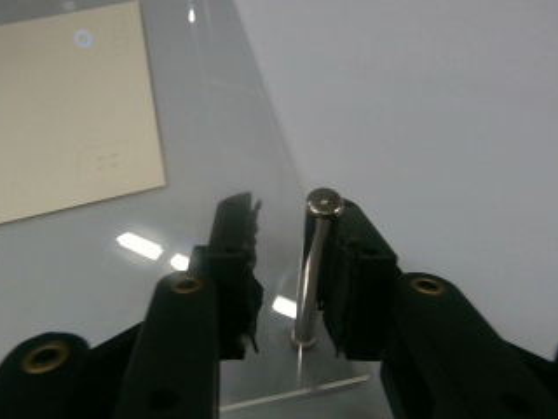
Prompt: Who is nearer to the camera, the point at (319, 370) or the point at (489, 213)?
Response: the point at (319, 370)

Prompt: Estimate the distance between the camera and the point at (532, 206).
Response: ~15.4 centimeters

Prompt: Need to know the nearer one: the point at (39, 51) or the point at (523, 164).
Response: the point at (523, 164)

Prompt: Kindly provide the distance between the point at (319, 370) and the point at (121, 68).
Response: ~19.5 centimeters

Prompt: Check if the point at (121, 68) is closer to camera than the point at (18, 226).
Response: no

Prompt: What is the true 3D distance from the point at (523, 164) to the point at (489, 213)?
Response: ~3.4 centimeters

